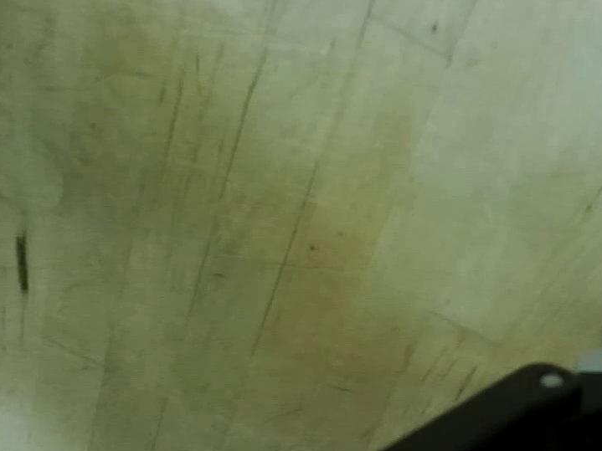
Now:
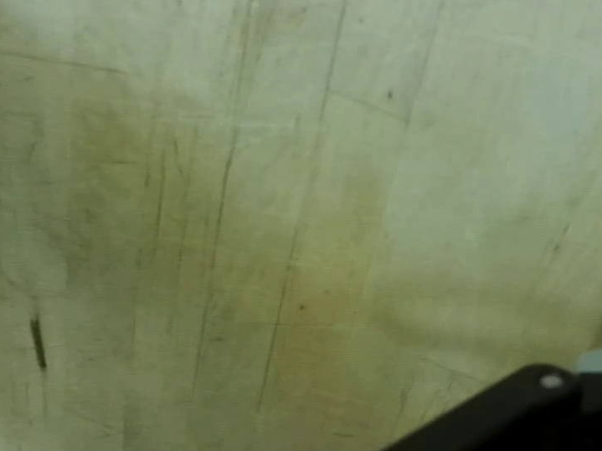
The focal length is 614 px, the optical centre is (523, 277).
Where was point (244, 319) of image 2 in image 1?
[249, 255]
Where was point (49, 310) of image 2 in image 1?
[39, 227]
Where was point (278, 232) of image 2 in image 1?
[297, 165]
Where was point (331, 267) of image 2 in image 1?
[350, 208]
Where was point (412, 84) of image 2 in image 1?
[459, 19]
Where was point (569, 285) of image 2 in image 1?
[597, 249]
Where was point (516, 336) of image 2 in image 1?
[534, 298]
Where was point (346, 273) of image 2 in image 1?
[364, 215]
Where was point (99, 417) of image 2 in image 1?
[79, 348]
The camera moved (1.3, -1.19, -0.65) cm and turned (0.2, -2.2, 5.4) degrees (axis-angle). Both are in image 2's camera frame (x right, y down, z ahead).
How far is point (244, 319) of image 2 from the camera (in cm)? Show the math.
Same point in image 1: (249, 255)
Lens distortion: small
With the camera's turn undone = (249, 255) rotated by (-0.2, 2.2, -5.4) degrees = (276, 282)
Disparity in y = 282 - 319 = -37 px
Pixels from centre = 282 - 277 = 5 px
Depth = (focal length * move down - pixels from centre * move ahead) / disparity = (614 * (-1.19) - 5 * (-0.65)) / (-37) = (-730.66 - (-3.25)) / (-37) = -727.41 / (-37) = 19.7 cm
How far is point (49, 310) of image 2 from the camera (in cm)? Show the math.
Same point in image 1: (39, 227)
Lens distortion: small
With the camera's turn undone = (39, 227) rotated by (-0.2, 2.2, -5.4) degrees = (74, 274)
Disparity in y = 274 - 310 = -36 px
Pixels from centre = 274 - 277 = -3 px
Depth = (focal length * move down - pixels from centre * move ahead) / disparity = (614 * (-1.19) - (-3) * (-0.65)) / (-36) = (-730.66 - 1.95) / (-36) = -732.61 / (-36) = 20.4 cm
